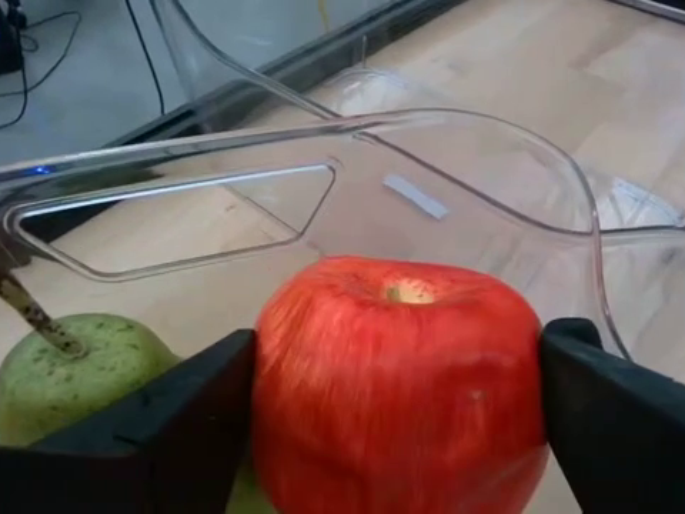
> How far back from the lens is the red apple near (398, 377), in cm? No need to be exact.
8
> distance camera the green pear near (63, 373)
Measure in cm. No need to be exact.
9
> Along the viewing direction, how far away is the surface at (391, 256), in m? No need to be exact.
0.22
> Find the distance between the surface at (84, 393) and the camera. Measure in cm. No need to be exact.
9
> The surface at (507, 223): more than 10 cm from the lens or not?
Yes
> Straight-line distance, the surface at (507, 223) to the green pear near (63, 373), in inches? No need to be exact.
8
